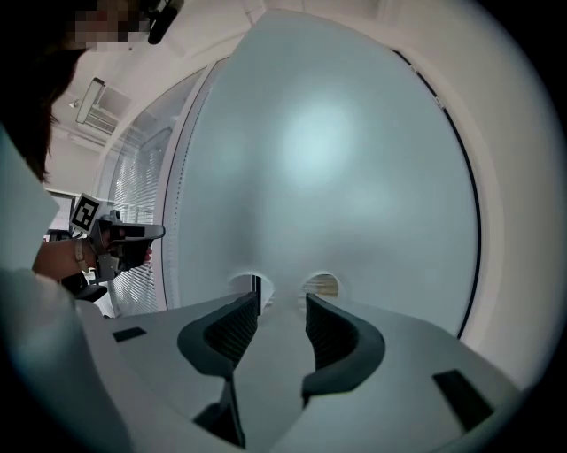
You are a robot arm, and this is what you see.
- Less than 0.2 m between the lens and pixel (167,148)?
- no
